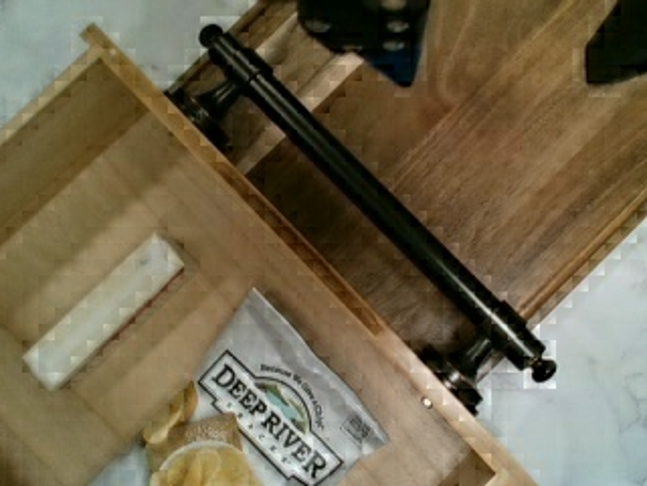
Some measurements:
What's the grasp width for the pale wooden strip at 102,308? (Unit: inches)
Approximately 1.2in.
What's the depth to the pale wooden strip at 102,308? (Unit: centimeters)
Approximately 39.8cm.
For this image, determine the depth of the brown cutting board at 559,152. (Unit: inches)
Approximately 17.5in.
